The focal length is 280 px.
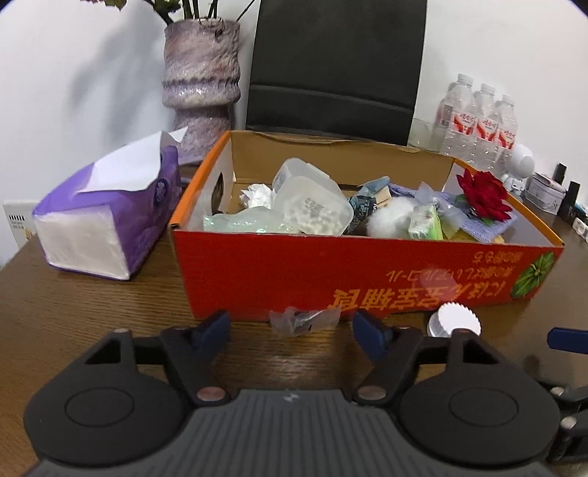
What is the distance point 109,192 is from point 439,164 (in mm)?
402

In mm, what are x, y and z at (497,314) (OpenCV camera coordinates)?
(181, 60, 189)

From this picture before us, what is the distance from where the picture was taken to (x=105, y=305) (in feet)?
0.543

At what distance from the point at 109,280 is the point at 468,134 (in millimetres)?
603

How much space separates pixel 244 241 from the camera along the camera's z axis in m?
0.128

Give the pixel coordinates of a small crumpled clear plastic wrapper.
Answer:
[303, 320]

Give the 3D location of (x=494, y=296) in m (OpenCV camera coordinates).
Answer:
(0.173, 0.043, 0.186)

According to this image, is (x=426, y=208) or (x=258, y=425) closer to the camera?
(x=258, y=425)

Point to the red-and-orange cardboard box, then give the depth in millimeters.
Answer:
[367, 267], 146 millimeters

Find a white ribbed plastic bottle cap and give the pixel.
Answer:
(454, 324)

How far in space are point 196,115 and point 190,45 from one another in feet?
0.386

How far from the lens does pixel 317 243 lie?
0.133m

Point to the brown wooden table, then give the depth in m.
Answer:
(92,315), 0.156 m

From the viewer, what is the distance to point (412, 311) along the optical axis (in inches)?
7.12

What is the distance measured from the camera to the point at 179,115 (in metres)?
0.385

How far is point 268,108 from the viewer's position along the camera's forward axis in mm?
371

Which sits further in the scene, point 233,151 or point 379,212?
point 233,151

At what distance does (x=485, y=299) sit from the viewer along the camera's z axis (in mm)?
187

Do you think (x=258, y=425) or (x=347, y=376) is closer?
(x=258, y=425)

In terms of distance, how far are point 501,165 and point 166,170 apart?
0.642m

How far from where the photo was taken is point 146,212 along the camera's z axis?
0.651 feet
